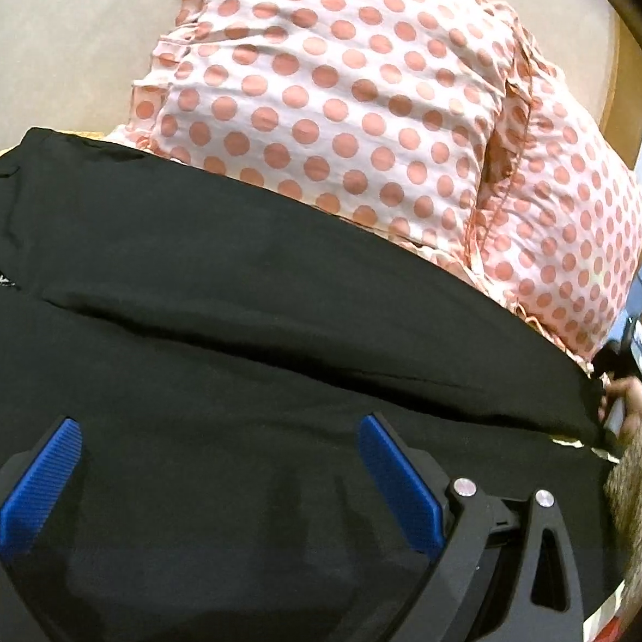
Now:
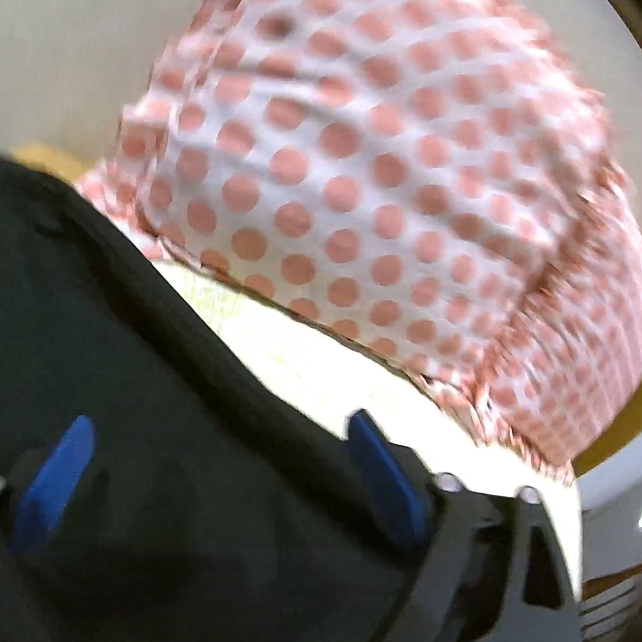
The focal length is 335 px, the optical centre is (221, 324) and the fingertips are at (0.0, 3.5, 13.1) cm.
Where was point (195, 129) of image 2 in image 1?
[188, 76]
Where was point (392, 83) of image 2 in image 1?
[316, 23]
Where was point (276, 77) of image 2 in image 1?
[235, 36]
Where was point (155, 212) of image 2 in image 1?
[165, 142]
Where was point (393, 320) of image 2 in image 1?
[363, 187]
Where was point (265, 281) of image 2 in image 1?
[254, 172]
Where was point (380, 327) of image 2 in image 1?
[354, 195]
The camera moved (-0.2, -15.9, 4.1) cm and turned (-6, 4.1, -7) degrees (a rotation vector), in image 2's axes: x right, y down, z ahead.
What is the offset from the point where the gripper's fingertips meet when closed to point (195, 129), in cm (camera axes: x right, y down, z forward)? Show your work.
In image 1: (188, 76)
Lens distortion: too large to triangulate
Depth by eye ~ 22.1 cm
Right of the camera ~ -1.9 cm
Down from the camera ~ -14.7 cm
Offset = (right, down, depth) - fingertips = (-1.9, -14.7, 22.1) - (0.0, 3.5, 13.1) = (-1.9, -18.2, 9.0) cm
Is that point where the fingertips would close? no
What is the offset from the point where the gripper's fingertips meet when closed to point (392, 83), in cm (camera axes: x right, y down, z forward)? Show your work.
In image 1: (316, 23)
Lens distortion: too large to triangulate
Depth by eye ~ 17.5 cm
Right of the camera ~ 12.6 cm
Down from the camera ~ -17.8 cm
Offset = (right, down, depth) - fingertips = (12.6, -17.8, 17.5) - (0.0, 3.5, 13.1) = (12.6, -21.3, 4.4) cm
Is that point where the fingertips would close? no
